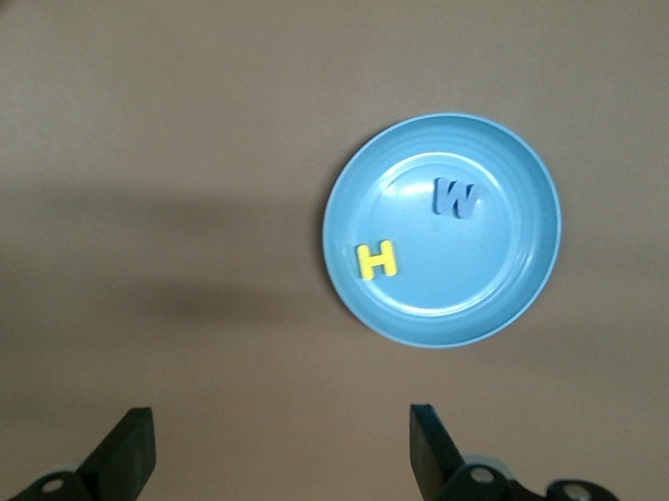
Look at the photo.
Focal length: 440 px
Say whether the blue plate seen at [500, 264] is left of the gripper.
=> No.
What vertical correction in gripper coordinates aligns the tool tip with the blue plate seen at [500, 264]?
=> 0.024 m up.
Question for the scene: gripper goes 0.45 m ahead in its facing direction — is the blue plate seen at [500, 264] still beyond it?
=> No.
